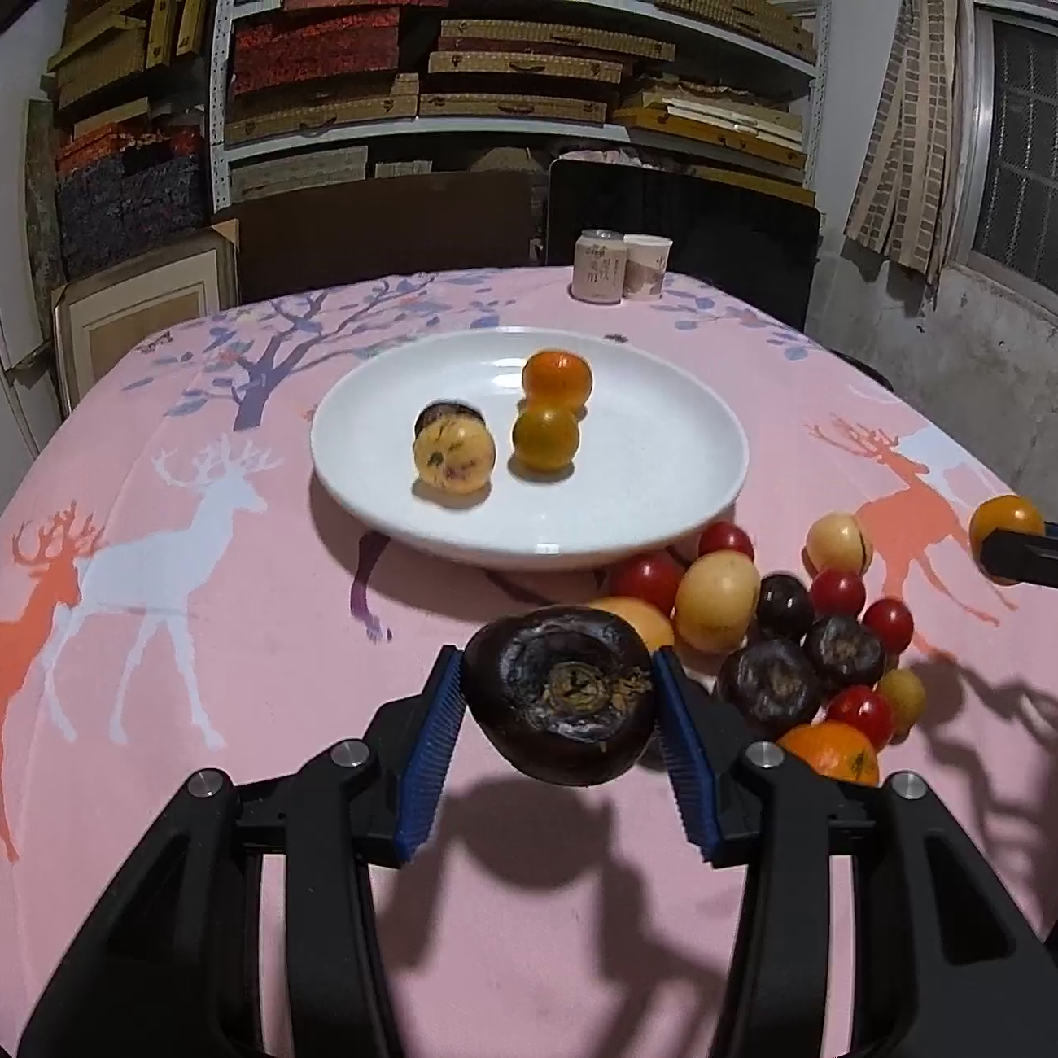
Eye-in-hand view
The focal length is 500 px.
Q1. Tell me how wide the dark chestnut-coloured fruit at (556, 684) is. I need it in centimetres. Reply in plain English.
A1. For the dark chestnut-coloured fruit at (556, 684), the width is 4.1 cm.

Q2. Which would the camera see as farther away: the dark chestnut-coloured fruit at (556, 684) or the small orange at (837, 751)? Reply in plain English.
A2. Between the dark chestnut-coloured fruit at (556, 684) and the small orange at (837, 751), the greater distance from the camera belongs to the small orange.

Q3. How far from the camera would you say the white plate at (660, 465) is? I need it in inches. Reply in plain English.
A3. From where the picture was taken, the white plate at (660, 465) is about 11.8 in away.

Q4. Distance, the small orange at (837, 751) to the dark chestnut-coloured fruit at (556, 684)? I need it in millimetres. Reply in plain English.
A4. The distance from the small orange at (837, 751) to the dark chestnut-coloured fruit at (556, 684) is 103 mm.

